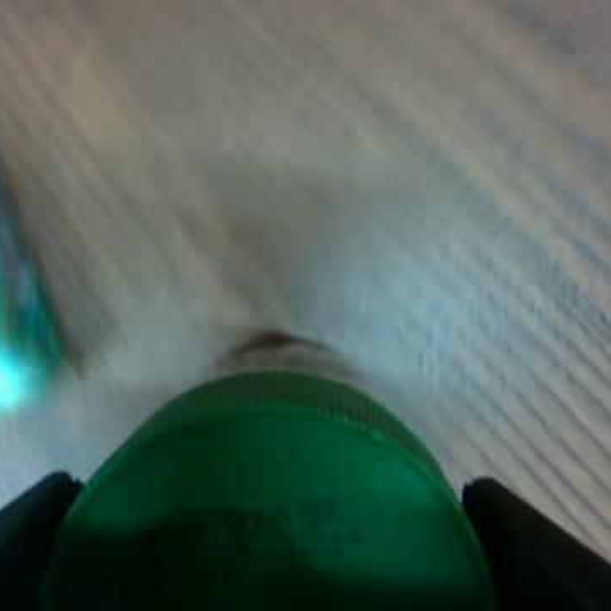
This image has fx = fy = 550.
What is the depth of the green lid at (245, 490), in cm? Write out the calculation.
True span ≈ 5.2 cm
Opposite edges: (85, 490), (448, 490)
Span in pixels = 448 − 85 = 363 px
Depth = focal length × true span ÷ span in pixels = 550 × 5.2 ÷ 363 = 7.9 cm
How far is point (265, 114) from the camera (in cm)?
16.1
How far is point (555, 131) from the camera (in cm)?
16.4
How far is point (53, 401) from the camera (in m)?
0.160
